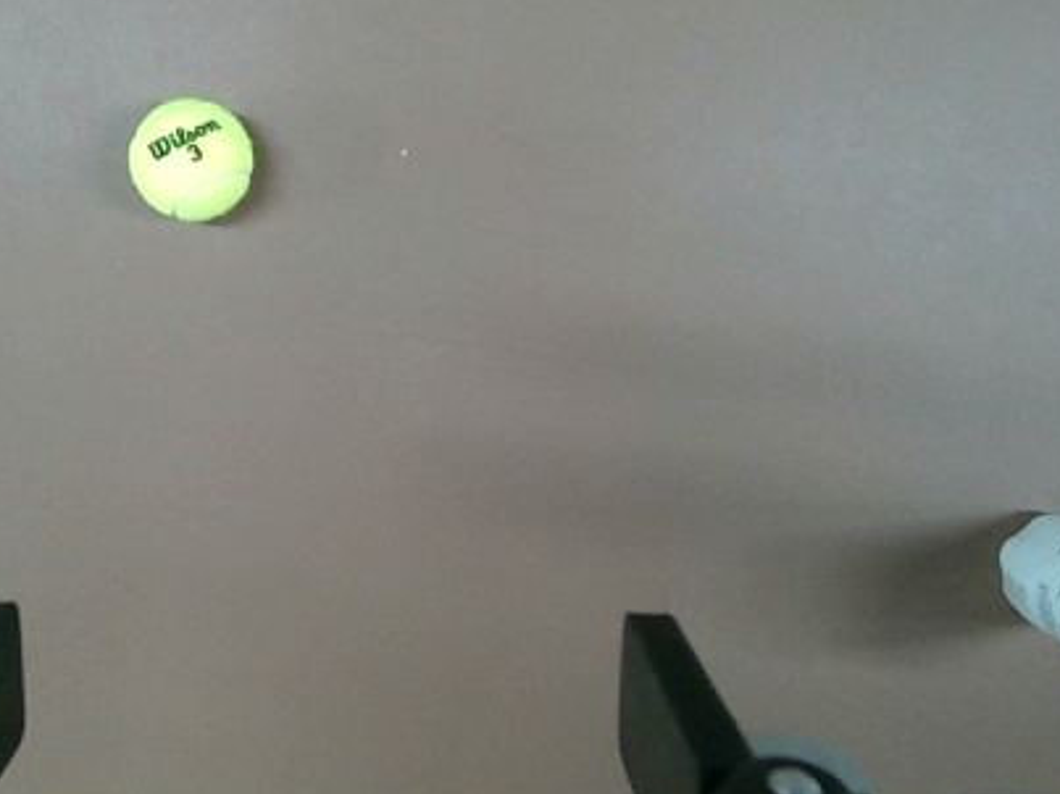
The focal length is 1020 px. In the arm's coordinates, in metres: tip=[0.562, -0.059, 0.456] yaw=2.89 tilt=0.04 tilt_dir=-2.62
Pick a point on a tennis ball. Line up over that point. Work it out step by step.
Tennis ball: at (188, 156)
Going straight down, the gripper lands at: (349, 342)
Error right in the image ~ -0.083 m
Error up in the image ~ 0.111 m
Image right, in the arm's axes = (cos(yaw), sin(yaw)) = (cos(2.89), sin(2.89)) = (-0.969, 0.249)
Image up, in the arm's axes = (-sin(yaw), cos(yaw)) = (-0.249, -0.969)
Move = error right * image right + error up * image up = -0.083 * (-0.969, 0.249) + 0.111 * (-0.249, -0.969) = (0.053, -0.128) m
Goal = tip + move = (0.562, -0.059) + (0.053, -0.128) = (0.615, -0.187) m
Length of the move = sqrt(0.053**2 + (-0.128)**2) = 0.139 m
Lined up before moving (within 0.02 m)? 0.139 >= 0.02, so no
